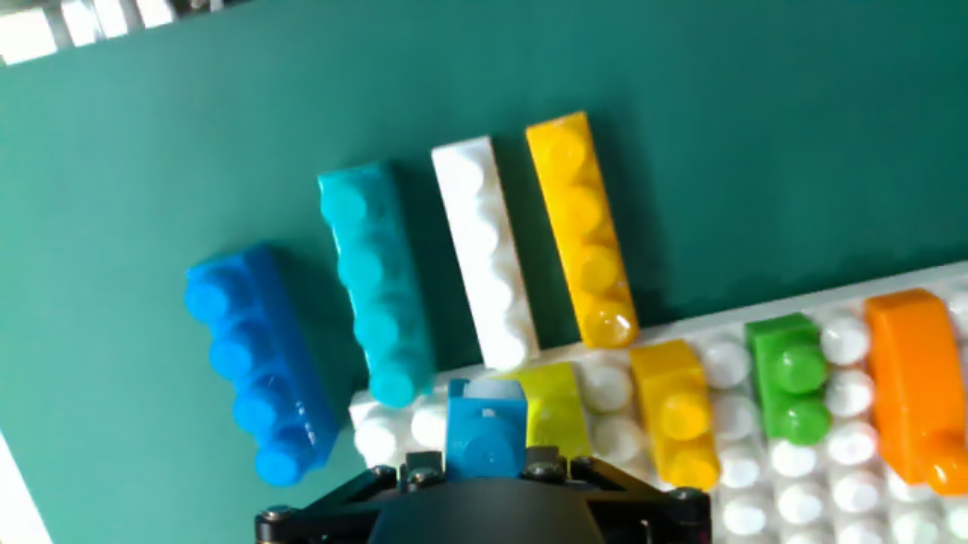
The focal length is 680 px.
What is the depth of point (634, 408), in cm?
38.2
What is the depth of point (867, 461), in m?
0.396
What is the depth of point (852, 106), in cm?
37.1
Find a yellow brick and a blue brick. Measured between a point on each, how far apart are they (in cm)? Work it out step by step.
Yellow brick: at (560, 138), depth ~ 34.0 cm
Blue brick: at (236, 301), depth ~ 34.3 cm
Gap in the image plane ~ 18.1 cm
Depth gap = 34.3 - 34.0 = 0.3 cm
Straight-line distance = sqrt(gap in the image plane**2 + depth gap**2) = sqrt(18.1**2 + 0.3**2) = 18.1 cm
